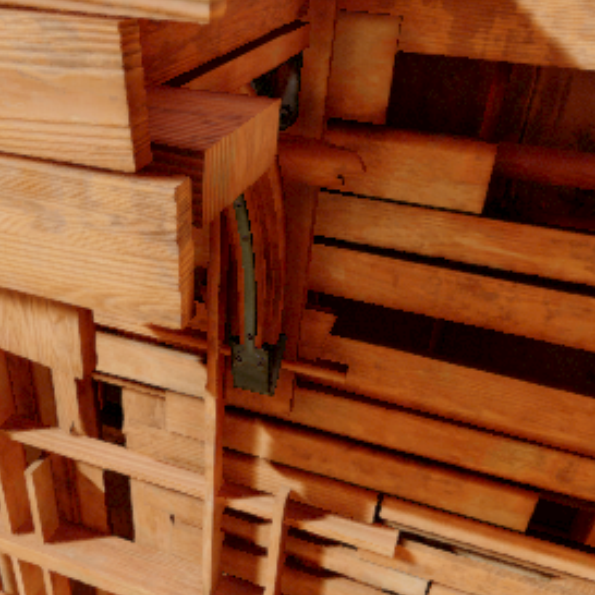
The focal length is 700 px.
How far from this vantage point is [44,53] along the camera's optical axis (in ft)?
2.77

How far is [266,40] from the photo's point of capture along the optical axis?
1.79 meters

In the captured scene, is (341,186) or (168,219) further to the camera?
(341,186)

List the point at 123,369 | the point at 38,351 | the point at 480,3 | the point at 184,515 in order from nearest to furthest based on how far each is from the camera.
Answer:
the point at 38,351
the point at 480,3
the point at 123,369
the point at 184,515

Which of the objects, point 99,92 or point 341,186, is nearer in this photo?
point 99,92

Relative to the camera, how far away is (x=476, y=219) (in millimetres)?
2240

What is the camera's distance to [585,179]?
2148 millimetres

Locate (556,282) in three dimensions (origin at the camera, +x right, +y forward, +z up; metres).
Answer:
(0.82, 2.38, 0.03)

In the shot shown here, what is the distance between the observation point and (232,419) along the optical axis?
113 inches

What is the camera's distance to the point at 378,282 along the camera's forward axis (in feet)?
7.93

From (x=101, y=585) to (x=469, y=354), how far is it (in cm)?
223

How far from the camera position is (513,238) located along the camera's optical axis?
2.23 m

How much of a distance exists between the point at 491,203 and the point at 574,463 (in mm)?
942

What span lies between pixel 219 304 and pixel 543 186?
1.14 metres

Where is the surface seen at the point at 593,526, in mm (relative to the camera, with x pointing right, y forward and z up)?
(1088, 2632, -865)

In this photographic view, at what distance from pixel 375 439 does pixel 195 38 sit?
174 cm

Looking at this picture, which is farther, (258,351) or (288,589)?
(288,589)

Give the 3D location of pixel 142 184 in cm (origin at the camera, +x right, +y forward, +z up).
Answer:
(-20, 88, 14)

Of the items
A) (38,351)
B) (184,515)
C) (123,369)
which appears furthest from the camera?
(184,515)

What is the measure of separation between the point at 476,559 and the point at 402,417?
37.9 inches

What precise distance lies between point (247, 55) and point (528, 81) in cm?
107

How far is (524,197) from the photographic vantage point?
2.48 metres

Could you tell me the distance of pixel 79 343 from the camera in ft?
3.56
